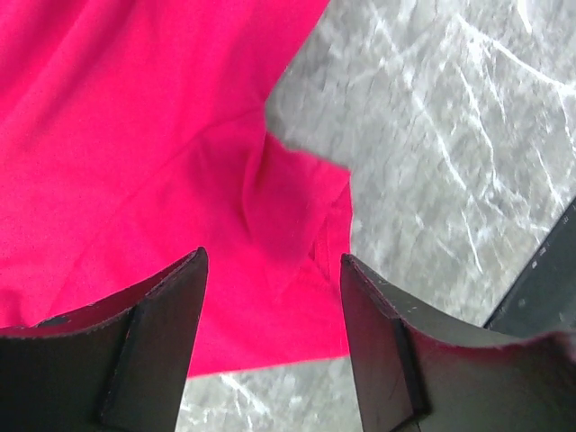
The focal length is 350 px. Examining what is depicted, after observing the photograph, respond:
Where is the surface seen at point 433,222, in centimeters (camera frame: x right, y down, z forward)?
(9.6, 0.3, 22.9)

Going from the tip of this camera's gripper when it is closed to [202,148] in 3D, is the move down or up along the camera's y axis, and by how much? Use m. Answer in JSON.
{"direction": "up", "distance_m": 0.054}

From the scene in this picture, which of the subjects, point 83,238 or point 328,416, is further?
point 328,416

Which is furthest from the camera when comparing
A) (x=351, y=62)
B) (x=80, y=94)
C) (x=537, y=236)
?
(x=537, y=236)

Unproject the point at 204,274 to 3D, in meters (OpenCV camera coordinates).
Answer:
(-0.034, 0.024, 0.147)

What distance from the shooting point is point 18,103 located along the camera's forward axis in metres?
0.16

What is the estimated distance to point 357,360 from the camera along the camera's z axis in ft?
0.37

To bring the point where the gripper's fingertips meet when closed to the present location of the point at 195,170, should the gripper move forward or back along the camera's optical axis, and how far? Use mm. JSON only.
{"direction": "forward", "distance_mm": 39}

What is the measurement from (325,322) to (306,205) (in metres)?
0.08

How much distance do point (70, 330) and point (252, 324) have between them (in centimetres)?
16.2

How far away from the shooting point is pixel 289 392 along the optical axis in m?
0.24

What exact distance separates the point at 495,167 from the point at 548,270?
97 millimetres

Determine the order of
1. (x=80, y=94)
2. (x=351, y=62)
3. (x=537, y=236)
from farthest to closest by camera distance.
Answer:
1. (x=537, y=236)
2. (x=351, y=62)
3. (x=80, y=94)

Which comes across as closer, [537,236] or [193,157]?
[193,157]

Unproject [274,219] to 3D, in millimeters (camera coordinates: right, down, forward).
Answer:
(-7, 0, 205)

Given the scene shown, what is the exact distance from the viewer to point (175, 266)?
12.2 cm

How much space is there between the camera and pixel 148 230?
0.19 meters

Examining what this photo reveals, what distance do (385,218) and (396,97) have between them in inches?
2.83

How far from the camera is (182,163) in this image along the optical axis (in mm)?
186

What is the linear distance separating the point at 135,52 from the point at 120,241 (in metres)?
0.10

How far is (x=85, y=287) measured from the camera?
19.4 centimetres

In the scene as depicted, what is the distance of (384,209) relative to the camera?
21.9 centimetres

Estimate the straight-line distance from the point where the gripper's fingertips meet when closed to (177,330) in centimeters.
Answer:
5.0

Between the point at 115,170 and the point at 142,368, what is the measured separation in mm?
125

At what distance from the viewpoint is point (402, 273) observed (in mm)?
235

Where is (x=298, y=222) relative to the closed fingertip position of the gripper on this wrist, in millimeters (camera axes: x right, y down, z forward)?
(13, -15, 59)

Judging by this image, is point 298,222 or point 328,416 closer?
point 298,222
